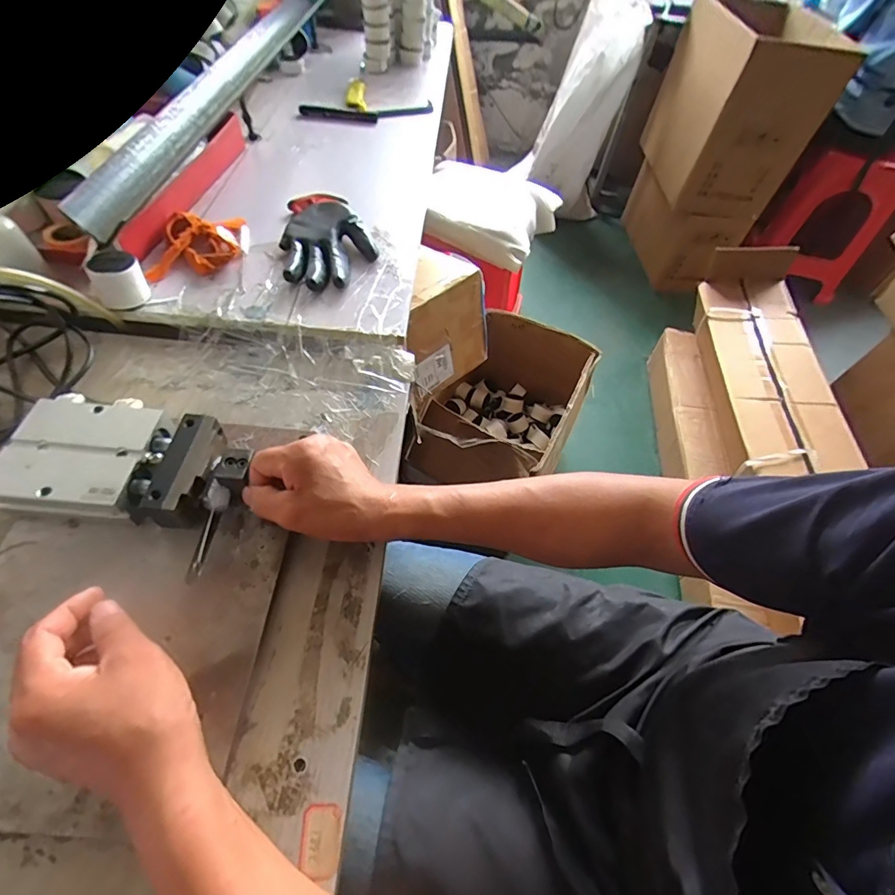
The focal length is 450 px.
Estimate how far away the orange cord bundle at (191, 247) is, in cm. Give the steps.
Edges: (146, 278), (246, 222)
Real size: about 14.5 cm
Size in pixels = sqrt((246 - 146)^2 + (278 - 222)^2) = 115 px
Distance from the camera = focal length * real size / size in pixels = 450 * 14.5 / 115 = 56.7 cm
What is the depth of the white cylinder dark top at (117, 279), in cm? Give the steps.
Edges: (89, 285), (149, 285)
Real size: about 6.7 cm
Size in pixels = 149 - 89 = 60 px
Distance from the camera = focal length * real size / size in pixels = 450 * 6.7 / 60 = 50.2 cm
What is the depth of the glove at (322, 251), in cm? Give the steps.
Edges: (278, 247), (376, 247)
Real size: about 13.0 cm
Size in pixels = 376 - 278 = 98 px
Distance from the camera = focal length * real size / size in pixels = 450 * 13.0 / 98 = 59.7 cm
